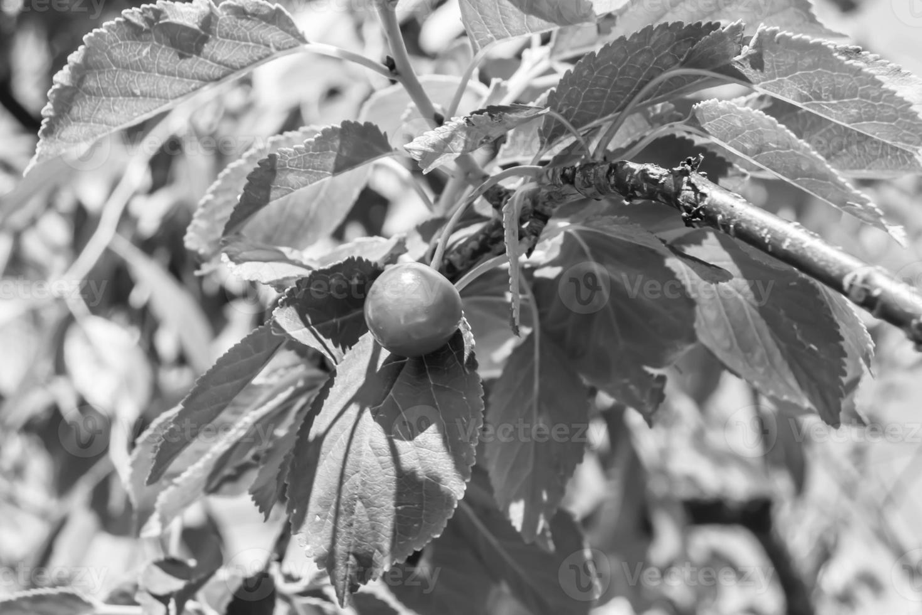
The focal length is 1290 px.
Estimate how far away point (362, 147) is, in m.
0.300
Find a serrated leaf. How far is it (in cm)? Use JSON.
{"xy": [386, 458], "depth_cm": 26.7}
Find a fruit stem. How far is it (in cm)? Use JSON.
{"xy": [471, 200], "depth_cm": 27.6}
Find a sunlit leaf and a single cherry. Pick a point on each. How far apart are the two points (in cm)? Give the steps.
Sunlit leaf: at (535, 433), depth ≈ 32.1 cm
Single cherry: at (412, 309), depth ≈ 25.9 cm
Gap in the image plane ≈ 4.2 cm
Depth gap = 32.1 − 25.9 = 6.2 cm
Distance = √(gap in the image plane² + depth gap²) = √(4.2² + 6.2²) = 7.5 cm
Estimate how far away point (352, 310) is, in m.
0.290
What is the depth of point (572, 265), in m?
0.321
